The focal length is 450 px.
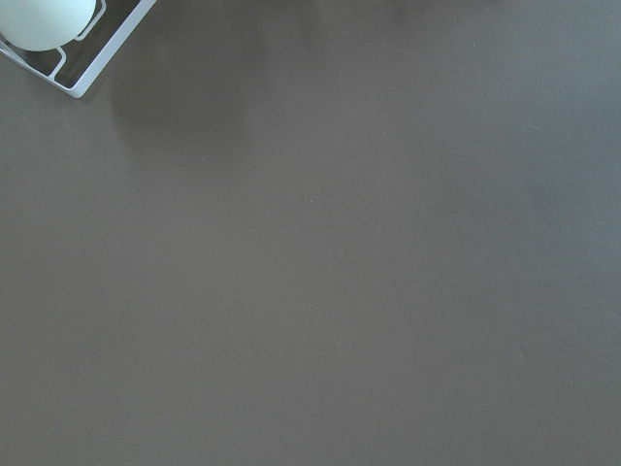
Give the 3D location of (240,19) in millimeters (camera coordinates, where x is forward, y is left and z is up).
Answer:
(413, 65, 197)

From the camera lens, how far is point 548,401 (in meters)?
0.34

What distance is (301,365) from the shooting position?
1.146 ft

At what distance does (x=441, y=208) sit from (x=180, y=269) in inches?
8.60

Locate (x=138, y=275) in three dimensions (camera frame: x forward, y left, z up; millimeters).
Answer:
(368, 141, -32)

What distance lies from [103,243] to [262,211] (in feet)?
0.44

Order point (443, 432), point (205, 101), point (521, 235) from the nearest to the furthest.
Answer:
point (443, 432)
point (521, 235)
point (205, 101)

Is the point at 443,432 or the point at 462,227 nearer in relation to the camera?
the point at 443,432

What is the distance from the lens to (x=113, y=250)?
372 mm

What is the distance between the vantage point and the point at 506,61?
0.40 m

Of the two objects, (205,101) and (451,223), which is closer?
(451,223)

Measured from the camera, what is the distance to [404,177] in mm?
378

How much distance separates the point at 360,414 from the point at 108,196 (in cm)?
27.1

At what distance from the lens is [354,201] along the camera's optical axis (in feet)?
1.23

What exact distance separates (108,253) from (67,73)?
0.17 metres

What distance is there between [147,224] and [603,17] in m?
0.44

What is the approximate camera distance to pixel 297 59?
0.40m

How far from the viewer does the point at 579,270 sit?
35.8 centimetres

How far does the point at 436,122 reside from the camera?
387 mm

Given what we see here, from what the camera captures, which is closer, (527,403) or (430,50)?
(527,403)

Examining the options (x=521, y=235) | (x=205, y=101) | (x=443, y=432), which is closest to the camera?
(x=443, y=432)

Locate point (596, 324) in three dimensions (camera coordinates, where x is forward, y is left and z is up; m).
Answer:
(0.349, -0.221, -0.069)

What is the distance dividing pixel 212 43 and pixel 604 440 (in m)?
0.46
